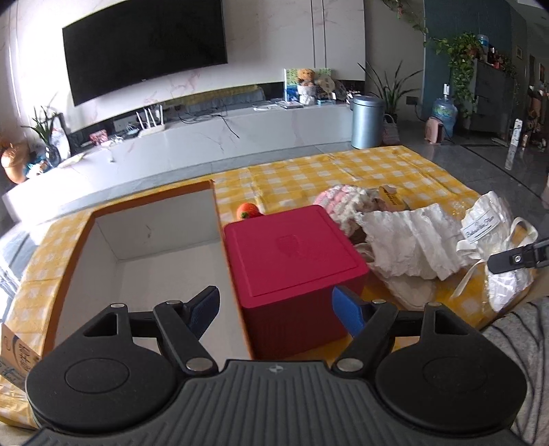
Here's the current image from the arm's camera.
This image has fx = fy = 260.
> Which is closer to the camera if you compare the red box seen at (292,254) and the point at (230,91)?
The red box seen at (292,254)
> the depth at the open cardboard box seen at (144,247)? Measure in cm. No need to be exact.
39 cm
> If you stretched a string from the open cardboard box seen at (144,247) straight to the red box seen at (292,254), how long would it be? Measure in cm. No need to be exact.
29 cm
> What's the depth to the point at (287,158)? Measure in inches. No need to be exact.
66 in
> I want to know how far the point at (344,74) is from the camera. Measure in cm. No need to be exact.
179 cm
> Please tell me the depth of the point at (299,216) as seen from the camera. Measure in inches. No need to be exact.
11 in
